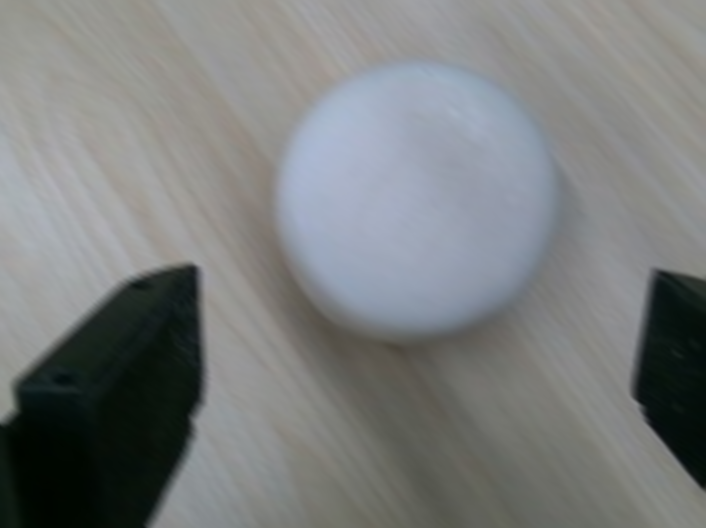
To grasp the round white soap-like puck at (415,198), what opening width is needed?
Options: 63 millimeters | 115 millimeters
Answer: 63 millimeters
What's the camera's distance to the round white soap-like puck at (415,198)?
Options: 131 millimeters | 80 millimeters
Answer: 131 millimeters
